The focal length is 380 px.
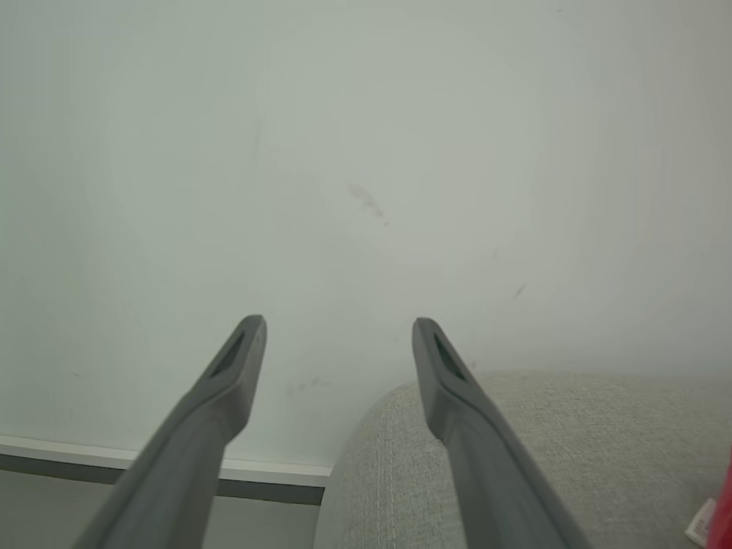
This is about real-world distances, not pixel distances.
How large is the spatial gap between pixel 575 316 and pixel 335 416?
11.36 inches

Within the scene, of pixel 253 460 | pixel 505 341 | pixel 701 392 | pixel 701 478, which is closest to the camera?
pixel 701 478

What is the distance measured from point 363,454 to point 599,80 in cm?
33.7

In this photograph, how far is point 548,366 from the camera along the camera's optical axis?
0.410 meters

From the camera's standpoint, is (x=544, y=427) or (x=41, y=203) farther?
(x=41, y=203)

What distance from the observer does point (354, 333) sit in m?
0.397

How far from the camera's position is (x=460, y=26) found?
29.7cm

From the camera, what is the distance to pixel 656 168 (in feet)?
1.091

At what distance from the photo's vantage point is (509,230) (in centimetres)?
35.4

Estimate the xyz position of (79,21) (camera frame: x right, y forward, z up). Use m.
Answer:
(-0.234, 0.293, 0.207)

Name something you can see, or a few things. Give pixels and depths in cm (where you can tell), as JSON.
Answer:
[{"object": "white baseboard", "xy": [47, 450], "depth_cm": 45.4}, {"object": "seat", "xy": [543, 458]}]

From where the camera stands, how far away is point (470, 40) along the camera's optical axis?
0.300 metres

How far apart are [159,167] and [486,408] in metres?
0.360

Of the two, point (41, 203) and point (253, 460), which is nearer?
point (41, 203)

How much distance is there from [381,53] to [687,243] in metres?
0.326

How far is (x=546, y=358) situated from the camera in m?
0.406

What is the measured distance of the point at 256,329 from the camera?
9.5 centimetres

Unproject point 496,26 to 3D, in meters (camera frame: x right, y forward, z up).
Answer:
(0.098, 0.297, 0.188)
